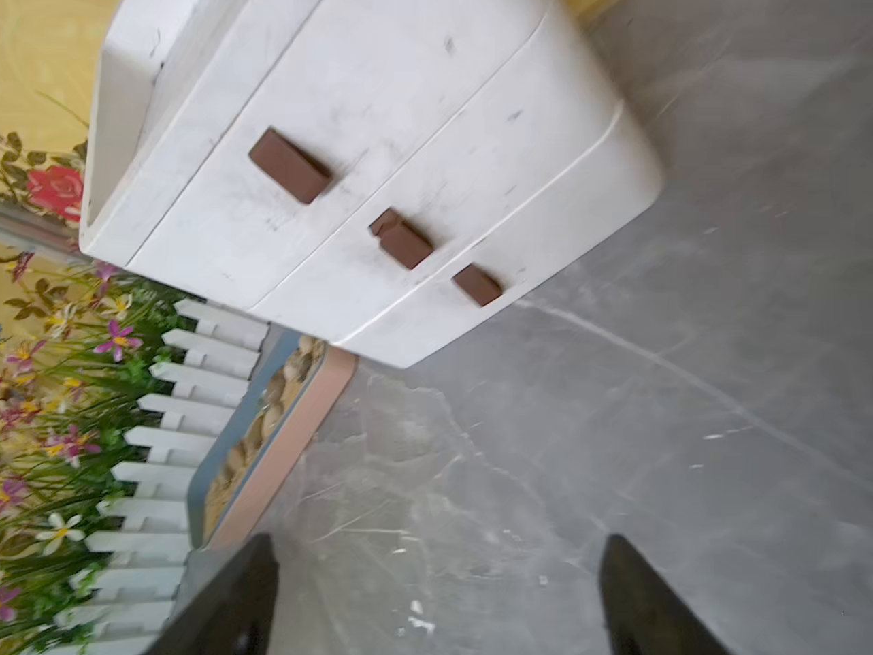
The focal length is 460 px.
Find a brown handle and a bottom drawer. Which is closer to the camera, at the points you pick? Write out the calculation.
Brown handle: at (290, 167), depth ≈ 21.4 cm
Bottom drawer: at (603, 190), depth ≈ 28.8 cm
Depths: 21.4 < 28.8
Answer: brown handle
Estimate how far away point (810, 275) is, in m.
0.238
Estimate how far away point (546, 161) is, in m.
0.261
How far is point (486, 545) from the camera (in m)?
0.303
